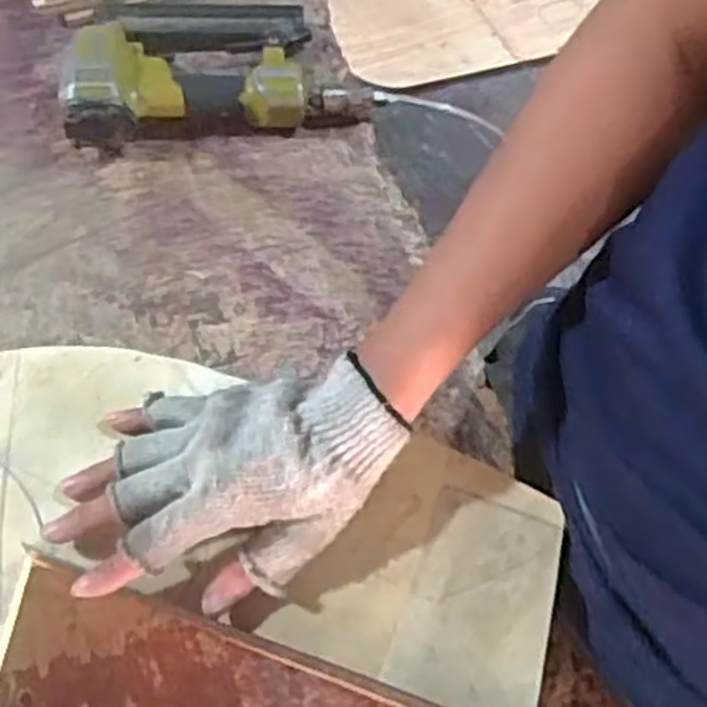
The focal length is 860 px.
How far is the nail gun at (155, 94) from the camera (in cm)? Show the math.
Endpoints: (59, 99), (312, 88)
Real size: about 22.4 cm
Size in the image = sqrt((312 - 59)^2 + (99 - 88)^2) = 253 px
Depth = focal length * real size / size in the image = 860 * 22.4 / 253 = 76.1 cm
